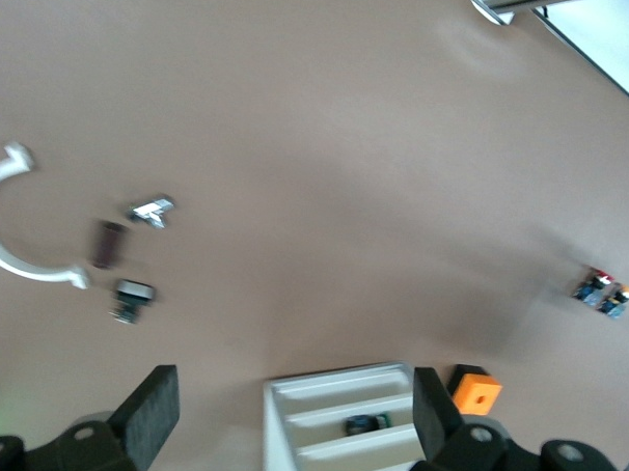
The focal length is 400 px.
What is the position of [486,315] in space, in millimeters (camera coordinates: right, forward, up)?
(356, 823, -166)

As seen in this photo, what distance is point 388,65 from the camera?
586mm

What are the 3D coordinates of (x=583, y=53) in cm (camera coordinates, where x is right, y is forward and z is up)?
(45.3, 66.5, 30.6)

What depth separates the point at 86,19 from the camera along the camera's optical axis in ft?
1.548

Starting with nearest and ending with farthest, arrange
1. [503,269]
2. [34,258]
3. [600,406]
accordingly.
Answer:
[34,258]
[503,269]
[600,406]

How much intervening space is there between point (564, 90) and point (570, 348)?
1.983 ft

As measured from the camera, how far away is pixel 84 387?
2.088 feet

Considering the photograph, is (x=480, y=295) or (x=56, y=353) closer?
(x=56, y=353)

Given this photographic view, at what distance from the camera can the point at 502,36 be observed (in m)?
0.618

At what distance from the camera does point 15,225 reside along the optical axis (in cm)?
52.9

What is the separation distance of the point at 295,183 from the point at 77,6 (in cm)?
33.9

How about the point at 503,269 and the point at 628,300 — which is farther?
the point at 628,300

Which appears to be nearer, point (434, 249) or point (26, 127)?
point (26, 127)

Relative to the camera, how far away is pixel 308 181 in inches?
24.23

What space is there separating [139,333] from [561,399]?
1.008 metres

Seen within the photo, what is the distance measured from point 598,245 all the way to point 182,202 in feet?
2.761

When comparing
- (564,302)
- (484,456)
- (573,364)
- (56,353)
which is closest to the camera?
(484,456)

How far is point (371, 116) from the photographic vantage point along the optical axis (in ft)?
1.989

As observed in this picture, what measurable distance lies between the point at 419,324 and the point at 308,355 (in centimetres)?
22.7

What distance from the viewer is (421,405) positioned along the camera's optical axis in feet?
0.453

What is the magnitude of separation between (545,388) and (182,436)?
841 mm

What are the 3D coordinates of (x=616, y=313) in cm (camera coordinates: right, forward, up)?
(68.9, 89.9, -17.9)

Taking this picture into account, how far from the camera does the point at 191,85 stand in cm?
52.7
